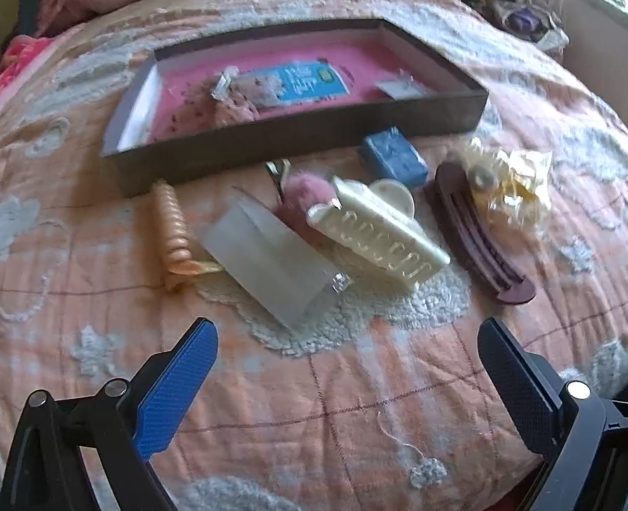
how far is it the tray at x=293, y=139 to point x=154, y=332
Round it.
My estimate is 6 in.
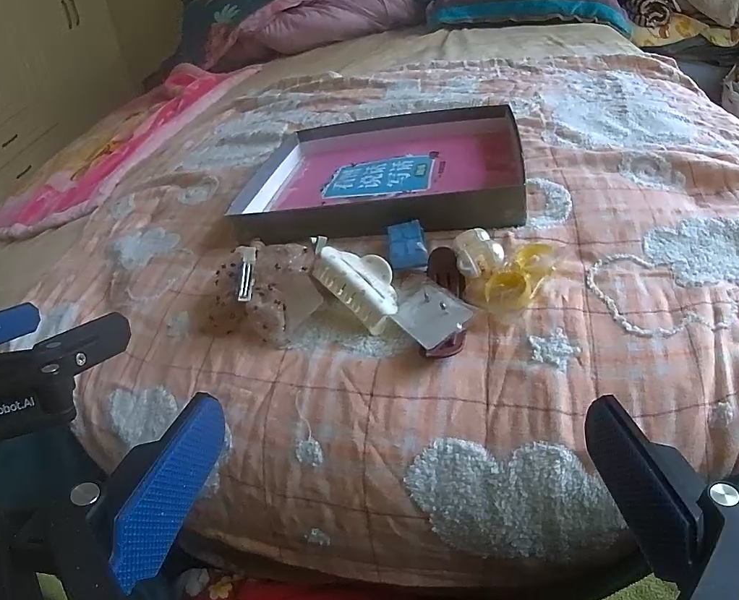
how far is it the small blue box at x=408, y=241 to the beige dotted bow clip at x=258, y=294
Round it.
My estimate is 5 in.
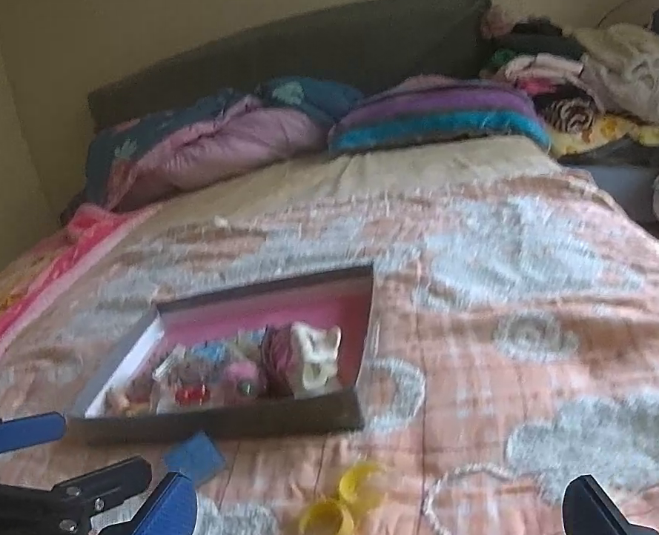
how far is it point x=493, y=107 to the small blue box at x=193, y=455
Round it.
My estimate is 48 in.
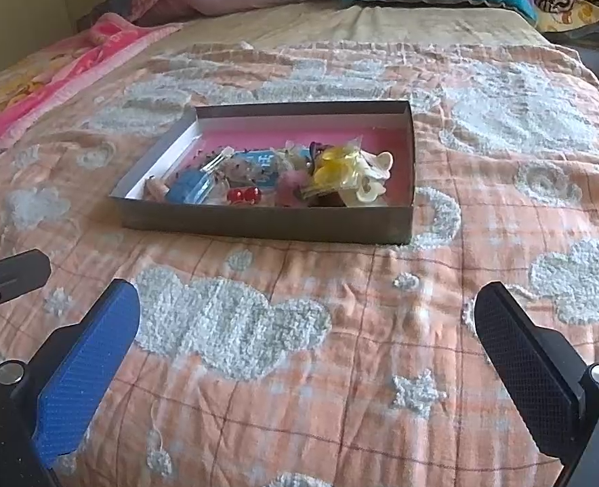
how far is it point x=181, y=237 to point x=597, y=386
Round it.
My estimate is 15 in.
